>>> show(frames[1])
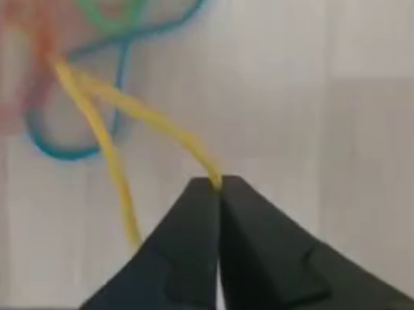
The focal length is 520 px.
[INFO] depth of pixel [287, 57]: 5.8 in
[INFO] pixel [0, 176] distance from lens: 5.8 in
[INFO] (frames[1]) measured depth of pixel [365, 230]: 6.4 in
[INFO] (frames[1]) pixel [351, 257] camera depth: 6.4 in
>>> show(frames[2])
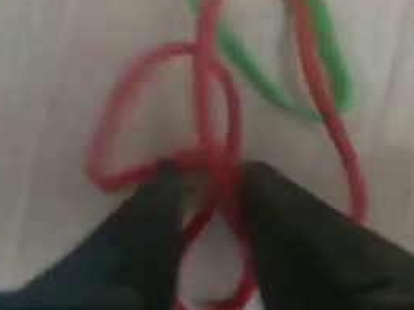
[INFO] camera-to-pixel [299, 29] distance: 3.6 in
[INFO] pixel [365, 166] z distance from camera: 3.9 in
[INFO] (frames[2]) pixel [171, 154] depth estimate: 3.6 in
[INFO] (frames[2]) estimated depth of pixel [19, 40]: 3.3 in
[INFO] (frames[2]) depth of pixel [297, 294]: 3.2 in
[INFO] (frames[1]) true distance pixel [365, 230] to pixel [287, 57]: 2.3 in
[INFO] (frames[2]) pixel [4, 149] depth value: 3.5 in
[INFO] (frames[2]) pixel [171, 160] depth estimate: 3.7 in
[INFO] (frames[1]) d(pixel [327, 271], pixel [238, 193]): 1.0 in
